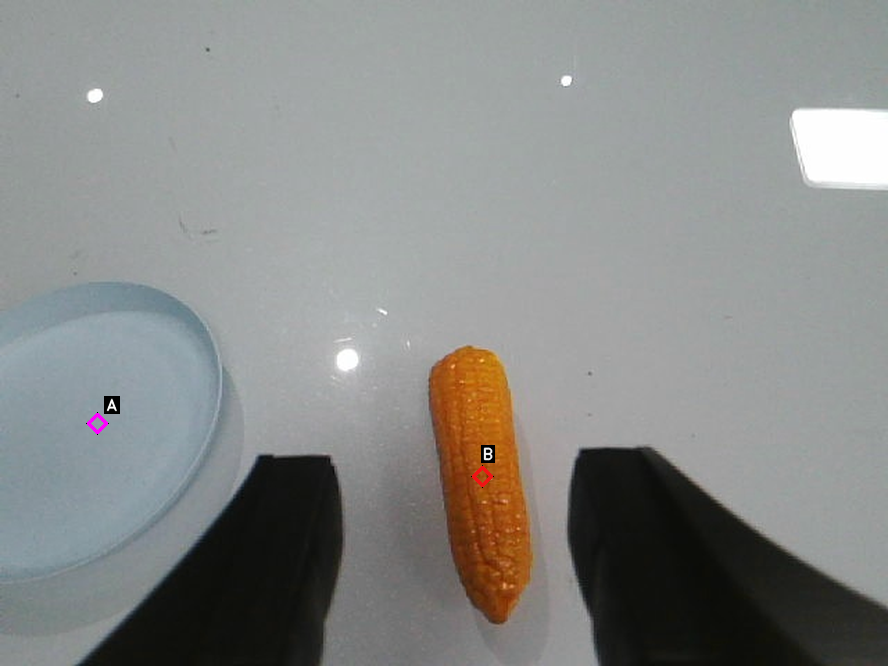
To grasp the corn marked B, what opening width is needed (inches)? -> 1.5
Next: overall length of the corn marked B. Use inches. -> 5.3
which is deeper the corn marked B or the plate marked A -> plate
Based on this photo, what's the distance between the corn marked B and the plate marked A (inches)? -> 9.2
